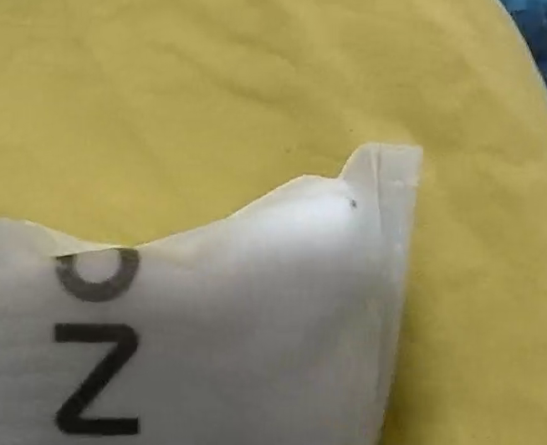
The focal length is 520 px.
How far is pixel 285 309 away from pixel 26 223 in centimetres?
6.7

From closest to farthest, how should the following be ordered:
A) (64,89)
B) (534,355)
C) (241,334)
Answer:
1. (241,334)
2. (64,89)
3. (534,355)

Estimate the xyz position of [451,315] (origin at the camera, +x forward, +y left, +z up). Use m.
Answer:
(0.131, -0.048, -0.023)

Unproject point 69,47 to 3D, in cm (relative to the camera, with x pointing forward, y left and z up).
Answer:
(11.7, 4.8, 4.6)

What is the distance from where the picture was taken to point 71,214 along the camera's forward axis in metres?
0.119

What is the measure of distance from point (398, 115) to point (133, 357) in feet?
0.278

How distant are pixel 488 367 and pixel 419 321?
28mm

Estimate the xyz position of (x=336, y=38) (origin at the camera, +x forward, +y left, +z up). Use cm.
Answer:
(12.2, -1.7, 4.5)

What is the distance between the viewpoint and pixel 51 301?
0.298 feet

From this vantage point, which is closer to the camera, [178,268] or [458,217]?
[178,268]

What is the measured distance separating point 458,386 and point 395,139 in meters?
0.069

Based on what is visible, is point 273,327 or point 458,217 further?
point 458,217

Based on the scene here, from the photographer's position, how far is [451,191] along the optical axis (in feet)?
0.423

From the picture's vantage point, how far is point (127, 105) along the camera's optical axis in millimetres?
119

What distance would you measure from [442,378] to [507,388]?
0.024 meters

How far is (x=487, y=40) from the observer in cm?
13.2

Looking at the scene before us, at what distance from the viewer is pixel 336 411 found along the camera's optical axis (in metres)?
0.104

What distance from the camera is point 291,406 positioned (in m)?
0.100

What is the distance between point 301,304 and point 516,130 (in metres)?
0.085

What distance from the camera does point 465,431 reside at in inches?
5.32

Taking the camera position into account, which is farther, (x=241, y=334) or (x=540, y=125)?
(x=540, y=125)

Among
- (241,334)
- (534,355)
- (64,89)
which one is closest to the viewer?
(241,334)

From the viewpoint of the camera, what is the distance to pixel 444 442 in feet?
0.441
